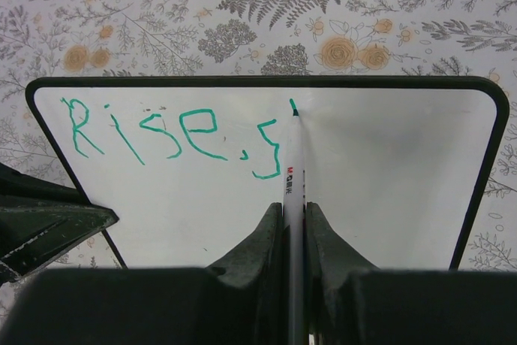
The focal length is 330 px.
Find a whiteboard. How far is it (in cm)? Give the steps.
Location: (170, 147)
Endpoints: (69, 172), (486, 172)
Apparent size = 486 − 69 = 417 px
Physical size ≈ 29.7 cm
Distance from the camera = focal length × physical size ÷ apparent size = 330 × 29.7 ÷ 417 = 23.5 cm
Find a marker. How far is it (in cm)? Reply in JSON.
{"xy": [294, 159], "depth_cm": 16.2}
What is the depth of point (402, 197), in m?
0.21
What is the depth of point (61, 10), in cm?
46.6
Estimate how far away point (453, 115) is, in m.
0.17
